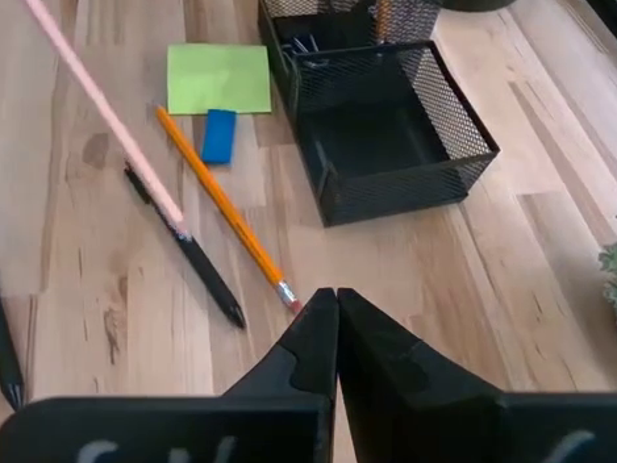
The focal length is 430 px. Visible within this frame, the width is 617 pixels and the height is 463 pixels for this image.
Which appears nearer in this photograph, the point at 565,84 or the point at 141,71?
the point at 141,71

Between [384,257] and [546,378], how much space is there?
0.114 meters

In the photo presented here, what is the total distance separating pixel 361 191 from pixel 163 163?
5.36 inches

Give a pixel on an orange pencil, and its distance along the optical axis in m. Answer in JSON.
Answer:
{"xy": [230, 217], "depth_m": 0.268}

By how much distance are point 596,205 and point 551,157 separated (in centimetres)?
4.8

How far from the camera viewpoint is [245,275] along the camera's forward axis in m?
0.255

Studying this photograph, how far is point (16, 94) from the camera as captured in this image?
0.303 m

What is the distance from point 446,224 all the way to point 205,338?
0.172 m

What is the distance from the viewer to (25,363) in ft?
0.711

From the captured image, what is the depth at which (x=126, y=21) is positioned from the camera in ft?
1.161

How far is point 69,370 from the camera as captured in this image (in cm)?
21.8

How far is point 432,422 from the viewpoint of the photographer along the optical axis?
0.161ft

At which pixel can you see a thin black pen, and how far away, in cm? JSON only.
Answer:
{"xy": [187, 250], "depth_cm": 25.2}

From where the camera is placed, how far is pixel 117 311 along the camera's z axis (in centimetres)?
23.6

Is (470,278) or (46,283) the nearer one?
(46,283)

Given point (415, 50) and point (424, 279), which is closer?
point (424, 279)

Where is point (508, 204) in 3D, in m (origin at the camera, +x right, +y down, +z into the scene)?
(0.141, -0.019, 0.304)

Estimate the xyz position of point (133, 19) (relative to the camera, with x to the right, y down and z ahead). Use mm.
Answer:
(-148, -180, 357)

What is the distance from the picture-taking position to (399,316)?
0.254 meters
